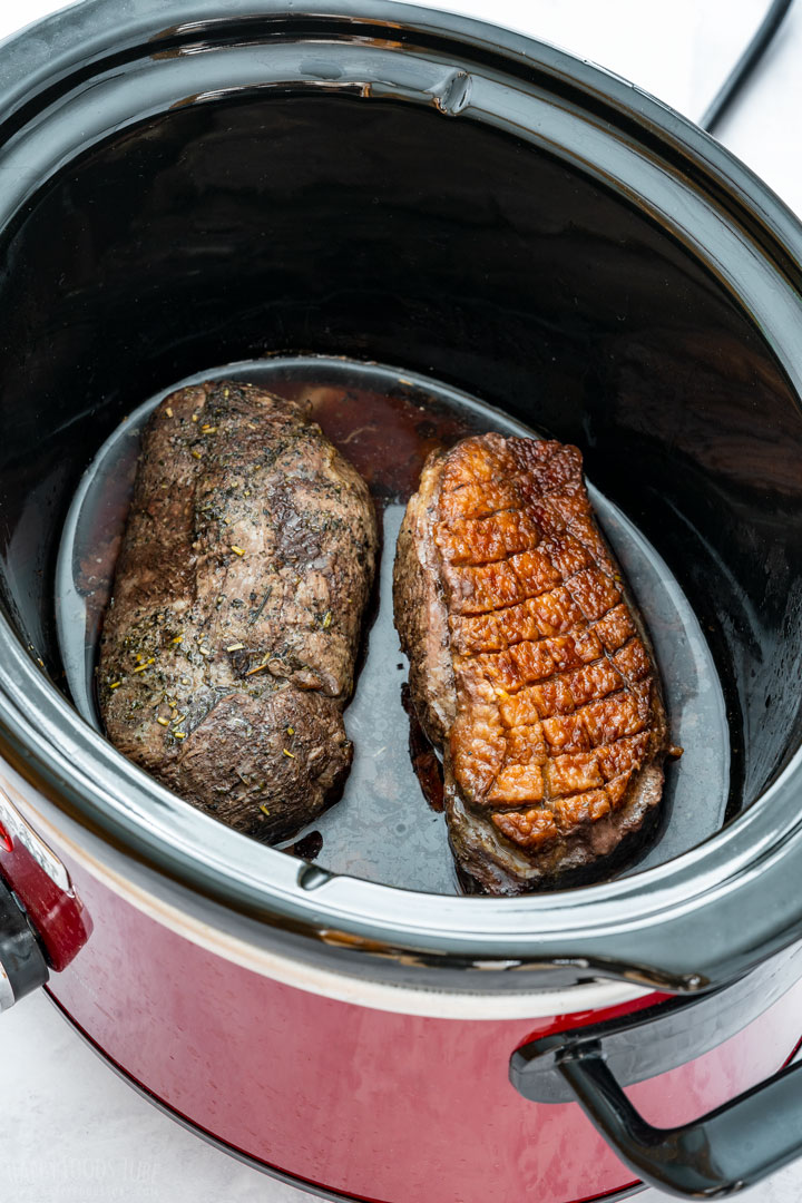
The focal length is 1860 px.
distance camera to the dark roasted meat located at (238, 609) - 24.4 inches
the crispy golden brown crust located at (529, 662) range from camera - 24.0 inches
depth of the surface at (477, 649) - 23.8 inches
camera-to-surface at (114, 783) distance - 18.6 inches
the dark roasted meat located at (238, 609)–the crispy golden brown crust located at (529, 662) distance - 3.9 inches
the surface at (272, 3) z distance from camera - 23.9 inches
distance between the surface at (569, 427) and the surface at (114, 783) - 11.5 inches
